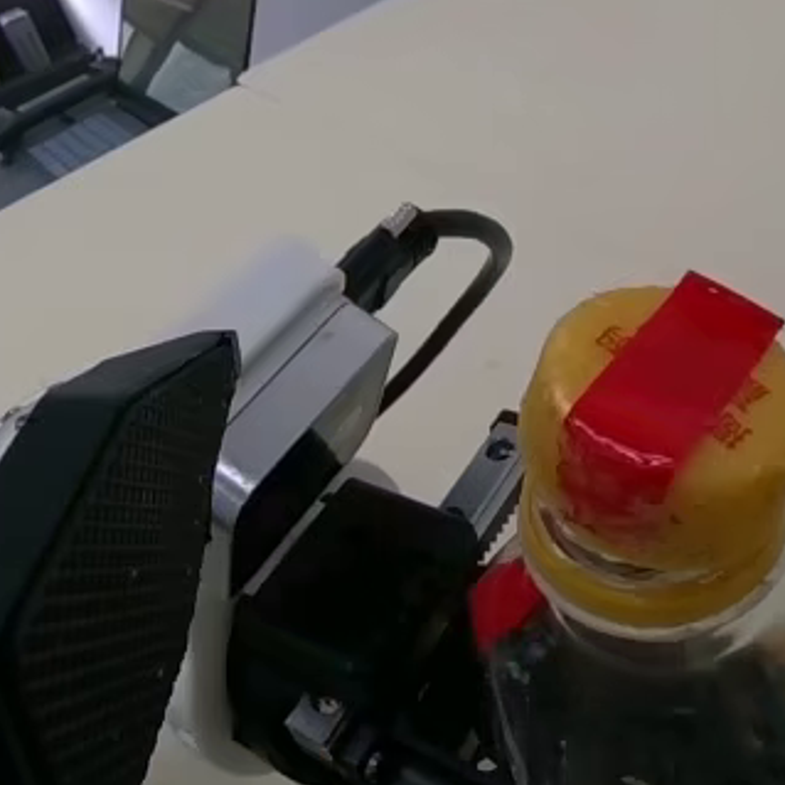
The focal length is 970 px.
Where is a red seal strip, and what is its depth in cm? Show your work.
Pixel: (675, 370)
Endpoints: (613, 356), (712, 434)
Size in the image = √((712 - 613)² + (434 - 356)²) = 126 px
Physical size ≈ 1.1 cm
Distance = focal length · physical size / size in the image = 970 · 1.1 / 126 = 8.5 cm
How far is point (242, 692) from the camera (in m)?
0.185
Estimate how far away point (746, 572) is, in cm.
9.3
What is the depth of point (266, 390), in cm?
16.6
